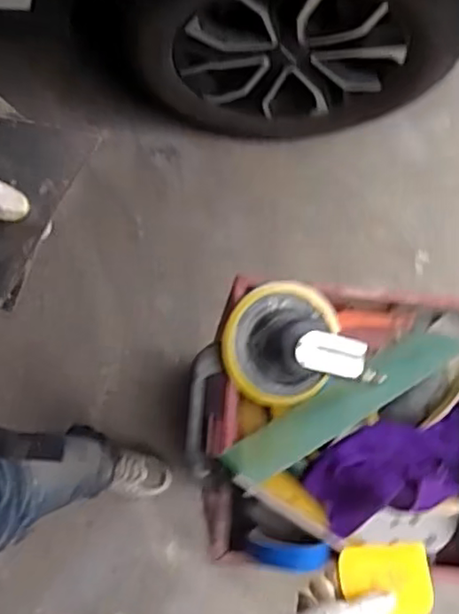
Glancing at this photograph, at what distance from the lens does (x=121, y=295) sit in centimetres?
147.4

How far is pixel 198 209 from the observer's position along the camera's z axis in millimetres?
1534

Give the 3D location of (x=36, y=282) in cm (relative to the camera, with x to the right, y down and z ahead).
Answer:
(-45.0, -5.6, 144.5)

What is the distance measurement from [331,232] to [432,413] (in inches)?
35.04

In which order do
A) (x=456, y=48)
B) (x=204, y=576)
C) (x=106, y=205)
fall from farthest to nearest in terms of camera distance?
(x=106, y=205), (x=204, y=576), (x=456, y=48)

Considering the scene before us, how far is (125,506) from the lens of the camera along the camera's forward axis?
1363 millimetres

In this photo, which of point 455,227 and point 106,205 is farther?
point 455,227

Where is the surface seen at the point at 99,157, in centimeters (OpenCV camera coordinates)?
(-31.1, -35.6, 150.0)

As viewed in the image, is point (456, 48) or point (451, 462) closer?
point (451, 462)

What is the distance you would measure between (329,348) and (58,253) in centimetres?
91.2

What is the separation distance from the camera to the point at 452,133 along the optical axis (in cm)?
173.7

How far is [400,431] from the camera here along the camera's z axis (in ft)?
2.302

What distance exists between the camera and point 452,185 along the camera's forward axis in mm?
1730

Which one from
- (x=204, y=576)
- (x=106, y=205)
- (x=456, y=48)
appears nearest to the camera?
(x=456, y=48)

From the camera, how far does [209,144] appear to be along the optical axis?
154.9 cm

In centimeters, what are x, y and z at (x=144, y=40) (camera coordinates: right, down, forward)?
(-16.3, -51.0, 121.7)

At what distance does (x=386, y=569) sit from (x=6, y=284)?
438mm

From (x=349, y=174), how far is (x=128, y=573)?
1.063 m

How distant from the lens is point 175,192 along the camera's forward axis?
153.4 centimetres

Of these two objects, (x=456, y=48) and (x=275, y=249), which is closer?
(x=456, y=48)

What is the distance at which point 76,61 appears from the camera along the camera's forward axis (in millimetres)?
1290

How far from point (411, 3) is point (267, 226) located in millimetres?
616

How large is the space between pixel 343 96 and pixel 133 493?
0.999 m
